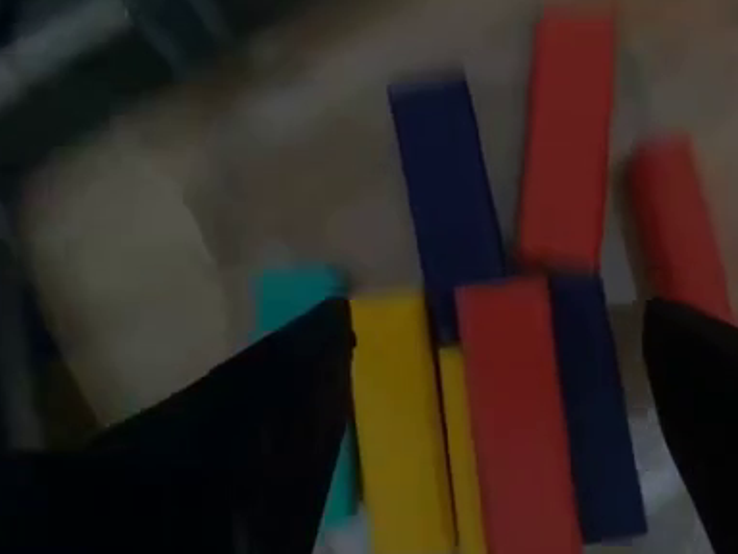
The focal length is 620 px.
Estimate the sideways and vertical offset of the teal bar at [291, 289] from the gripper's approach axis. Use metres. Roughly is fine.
0.06 m left, 0.03 m down.
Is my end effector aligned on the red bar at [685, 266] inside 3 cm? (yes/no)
No.
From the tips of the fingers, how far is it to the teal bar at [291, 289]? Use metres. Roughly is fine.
0.09 m.
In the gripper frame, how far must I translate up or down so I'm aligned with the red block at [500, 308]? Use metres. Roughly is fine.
0.02 m down.
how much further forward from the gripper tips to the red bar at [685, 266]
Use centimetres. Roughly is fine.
6 cm.
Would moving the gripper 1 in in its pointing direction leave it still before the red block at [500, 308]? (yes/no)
Yes.
